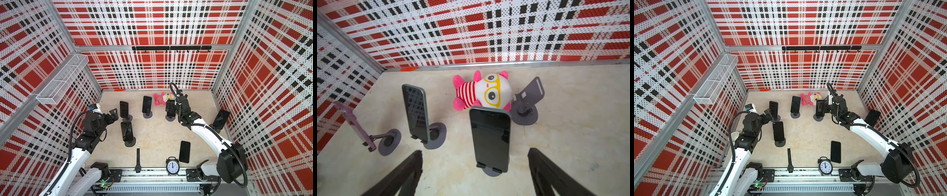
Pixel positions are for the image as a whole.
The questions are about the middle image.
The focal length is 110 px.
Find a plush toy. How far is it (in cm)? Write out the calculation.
Pixel: (484, 92)
Edge pixels: (456, 90), (512, 90)
Span in pixels = 512 − 456 = 56 px
True span ≈ 18.1 cm
Depth = focal length × true span / span in pixels = 110 × 18.1 / 56 = 35.6 cm
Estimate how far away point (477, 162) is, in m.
0.248
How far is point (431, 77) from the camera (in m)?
0.531
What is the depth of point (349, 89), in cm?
56.6
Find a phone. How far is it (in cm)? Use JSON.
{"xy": [490, 141], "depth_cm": 20.3}
